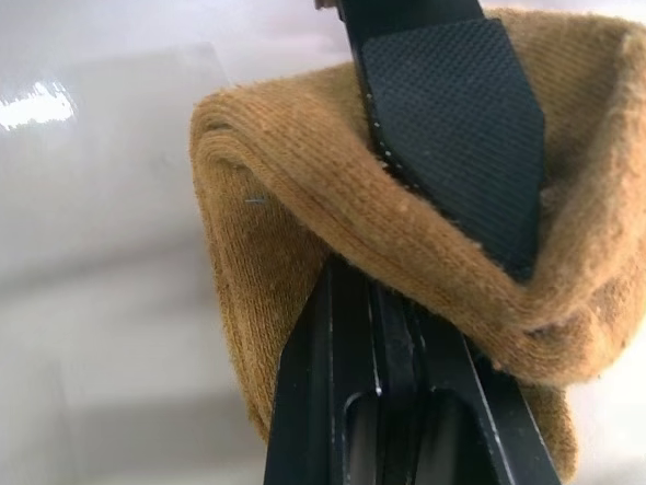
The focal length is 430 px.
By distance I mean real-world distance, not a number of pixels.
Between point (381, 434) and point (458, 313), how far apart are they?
0.066 feet

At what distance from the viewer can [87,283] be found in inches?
4.00

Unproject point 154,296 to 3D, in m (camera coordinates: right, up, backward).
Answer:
(-0.040, -0.013, -0.102)

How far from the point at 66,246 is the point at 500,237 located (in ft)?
0.322

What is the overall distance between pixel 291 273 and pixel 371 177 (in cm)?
3.0

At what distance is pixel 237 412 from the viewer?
0.094 metres

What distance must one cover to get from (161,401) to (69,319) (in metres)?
0.029

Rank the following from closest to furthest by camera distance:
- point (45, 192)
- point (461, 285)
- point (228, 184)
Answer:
point (461, 285) < point (228, 184) < point (45, 192)

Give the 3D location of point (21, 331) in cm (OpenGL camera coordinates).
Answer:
(-6.8, -2.0, -9.6)

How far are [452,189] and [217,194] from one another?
45mm

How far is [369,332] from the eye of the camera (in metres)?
0.063

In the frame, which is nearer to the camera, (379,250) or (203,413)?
(379,250)

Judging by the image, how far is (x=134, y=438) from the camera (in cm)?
9.1

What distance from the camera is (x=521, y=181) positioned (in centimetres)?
6.3

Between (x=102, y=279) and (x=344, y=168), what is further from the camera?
(x=102, y=279)

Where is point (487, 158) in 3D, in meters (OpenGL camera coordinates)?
(0.025, 0.013, -0.065)

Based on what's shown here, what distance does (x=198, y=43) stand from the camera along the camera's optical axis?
0.442ft

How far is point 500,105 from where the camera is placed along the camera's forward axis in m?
0.069

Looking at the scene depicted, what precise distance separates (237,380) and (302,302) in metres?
0.026

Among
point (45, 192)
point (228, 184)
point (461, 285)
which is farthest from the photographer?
point (45, 192)

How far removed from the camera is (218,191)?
0.275 ft

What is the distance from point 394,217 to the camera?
0.060 metres

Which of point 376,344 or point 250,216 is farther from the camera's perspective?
point 250,216
